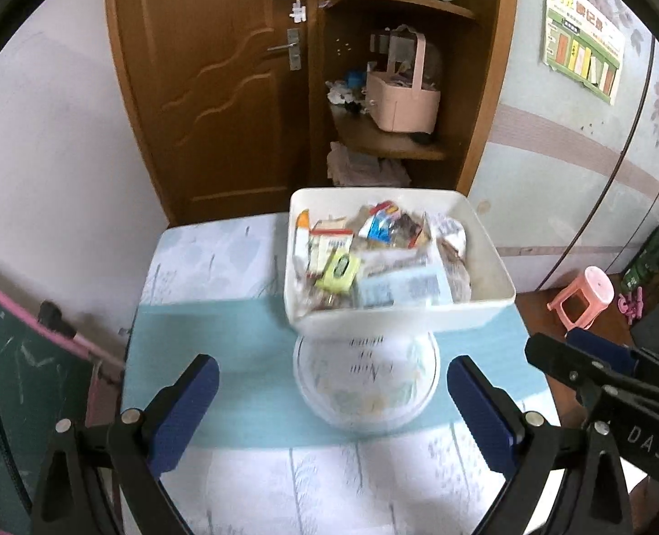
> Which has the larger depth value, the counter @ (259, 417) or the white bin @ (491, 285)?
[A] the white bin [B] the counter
A
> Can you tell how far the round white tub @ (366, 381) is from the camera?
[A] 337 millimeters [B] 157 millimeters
A
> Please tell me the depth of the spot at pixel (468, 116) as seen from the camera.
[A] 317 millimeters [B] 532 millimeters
B
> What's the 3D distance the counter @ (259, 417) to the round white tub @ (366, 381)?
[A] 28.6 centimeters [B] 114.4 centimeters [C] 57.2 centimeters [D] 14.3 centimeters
D
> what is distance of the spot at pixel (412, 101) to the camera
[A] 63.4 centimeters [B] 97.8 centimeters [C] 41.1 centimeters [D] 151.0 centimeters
A
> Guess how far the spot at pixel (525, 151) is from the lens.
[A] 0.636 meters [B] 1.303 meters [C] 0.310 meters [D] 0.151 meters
A
